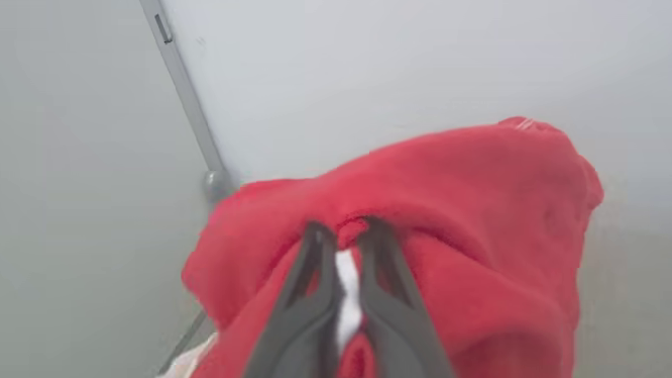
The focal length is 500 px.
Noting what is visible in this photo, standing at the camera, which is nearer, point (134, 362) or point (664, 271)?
point (664, 271)

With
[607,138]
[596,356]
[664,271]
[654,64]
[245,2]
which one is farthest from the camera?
[245,2]

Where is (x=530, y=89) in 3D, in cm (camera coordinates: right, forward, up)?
(20.4, 51.3, 10.5)

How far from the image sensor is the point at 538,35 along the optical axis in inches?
18.75

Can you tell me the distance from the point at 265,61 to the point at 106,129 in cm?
21.0

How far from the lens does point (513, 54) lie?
1.634 ft

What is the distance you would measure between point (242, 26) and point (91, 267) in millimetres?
328

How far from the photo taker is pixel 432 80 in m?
0.555

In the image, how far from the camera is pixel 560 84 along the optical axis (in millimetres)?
494

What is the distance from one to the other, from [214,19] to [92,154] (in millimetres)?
231

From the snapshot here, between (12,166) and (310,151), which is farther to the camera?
(310,151)

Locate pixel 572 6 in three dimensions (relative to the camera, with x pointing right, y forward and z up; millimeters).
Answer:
(219, 447, 170)

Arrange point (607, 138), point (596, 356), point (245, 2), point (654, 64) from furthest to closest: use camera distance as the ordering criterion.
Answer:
point (245, 2), point (607, 138), point (654, 64), point (596, 356)

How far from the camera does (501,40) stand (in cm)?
49.5

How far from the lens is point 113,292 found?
566 mm

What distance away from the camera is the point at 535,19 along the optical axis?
46.8 centimetres

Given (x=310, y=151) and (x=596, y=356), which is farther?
(x=310, y=151)

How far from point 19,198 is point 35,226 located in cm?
3.2

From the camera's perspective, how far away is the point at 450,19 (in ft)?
1.657

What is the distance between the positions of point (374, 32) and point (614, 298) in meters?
0.367

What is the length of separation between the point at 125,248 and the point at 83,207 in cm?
7.8

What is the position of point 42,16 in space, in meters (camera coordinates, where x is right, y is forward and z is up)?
(-0.264, 0.456, 0.155)

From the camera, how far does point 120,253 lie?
56.8 centimetres
